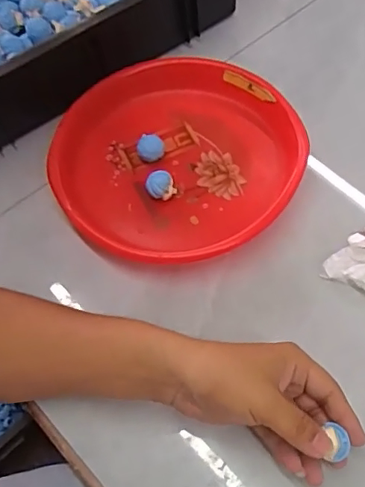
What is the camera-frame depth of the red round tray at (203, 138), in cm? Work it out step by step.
Opposite edges: (46, 159), (308, 159)
Real size parallel to the image plane: about 27.3 cm
Size in pixels = 308 - 46 = 262 px
Focal length: about 520 px
Distance from the camera = focal length * real size / size in pixels = 520 * 27.3 / 262 = 54.2 cm
